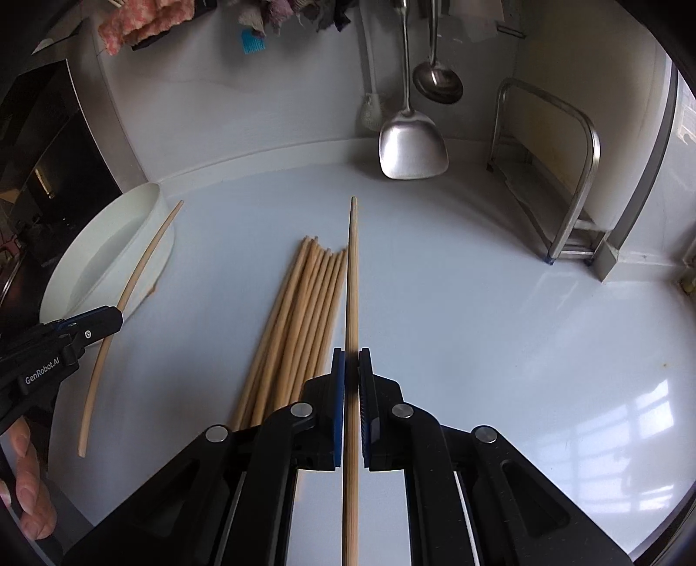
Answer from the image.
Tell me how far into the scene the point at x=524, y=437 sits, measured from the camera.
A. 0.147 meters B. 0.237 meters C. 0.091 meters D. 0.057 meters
A
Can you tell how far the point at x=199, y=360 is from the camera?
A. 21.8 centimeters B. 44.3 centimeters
A
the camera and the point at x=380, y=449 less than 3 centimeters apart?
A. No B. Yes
A
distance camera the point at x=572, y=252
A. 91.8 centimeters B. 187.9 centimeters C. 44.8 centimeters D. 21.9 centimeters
D
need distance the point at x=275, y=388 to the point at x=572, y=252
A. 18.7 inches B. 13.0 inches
B
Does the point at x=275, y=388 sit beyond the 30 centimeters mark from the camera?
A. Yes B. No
B
